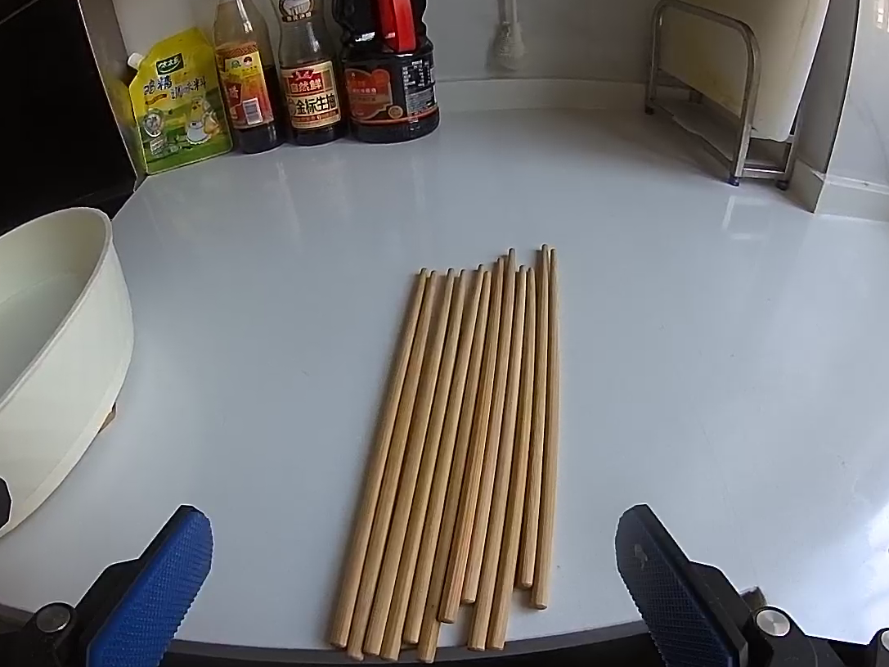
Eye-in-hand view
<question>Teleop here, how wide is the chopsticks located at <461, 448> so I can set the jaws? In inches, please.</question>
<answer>The chopsticks located at <461, 448>: about 3.5 inches.</answer>
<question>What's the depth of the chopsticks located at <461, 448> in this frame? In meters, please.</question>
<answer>It's 0.233 meters away.</answer>
